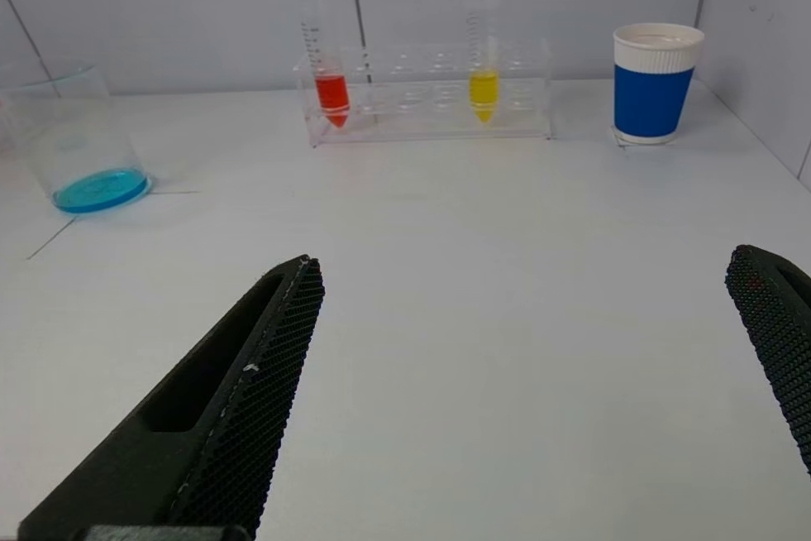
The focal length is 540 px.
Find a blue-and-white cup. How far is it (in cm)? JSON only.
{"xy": [657, 45], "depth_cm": 48.7}
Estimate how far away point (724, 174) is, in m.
0.454
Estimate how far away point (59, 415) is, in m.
0.276
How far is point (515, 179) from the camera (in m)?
0.459
